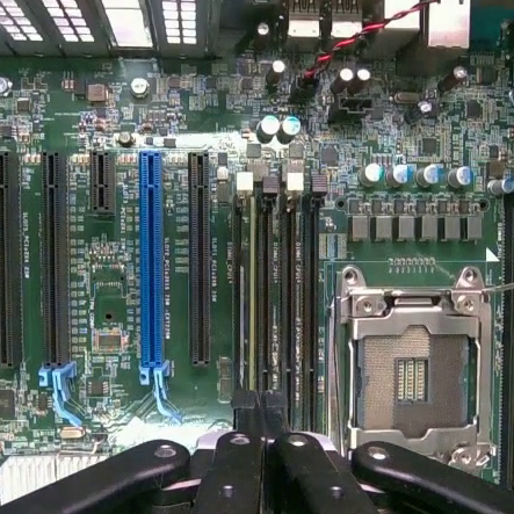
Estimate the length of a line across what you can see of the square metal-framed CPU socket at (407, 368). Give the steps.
Actual size: about 6.9 cm
Opposite edges: (346, 370), (491, 367)
Apparent size = sqrt((491 - 346)^2 + (370 - 367)^2) = 145 px
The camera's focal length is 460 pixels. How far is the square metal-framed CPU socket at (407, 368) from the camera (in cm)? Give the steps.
Depth = focal length * actual size / apparent size = 460 * 6.9 / 145 = 21.9 cm
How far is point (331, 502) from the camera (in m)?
0.080
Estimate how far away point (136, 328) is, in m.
0.200
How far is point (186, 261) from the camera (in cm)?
20.0
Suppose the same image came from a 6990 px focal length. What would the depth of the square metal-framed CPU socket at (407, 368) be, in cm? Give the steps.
Depth = focal length * actual size / apparent size = 6990 * 6.9 / 145 = 332.6 cm
